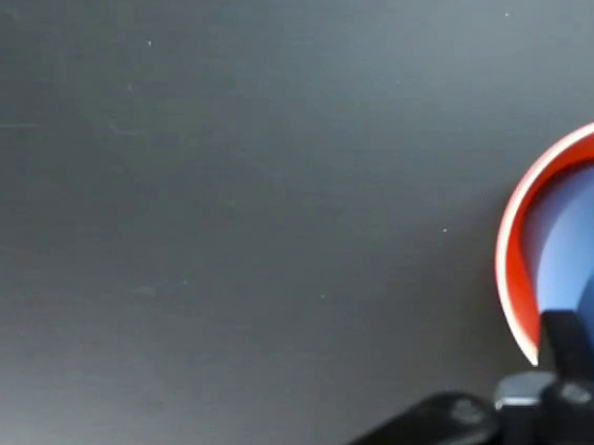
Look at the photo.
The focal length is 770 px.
The camera is separated from the spot at pixel (573,73) by 14.6 in.
From where the picture was taken, the spot at pixel (326,61) is about 15.6 in away.
The scene depth at the spot at pixel (551,13) is 14.7 in.
In camera coordinates, the spot at pixel (427,321) has a depth of 15.2 in.
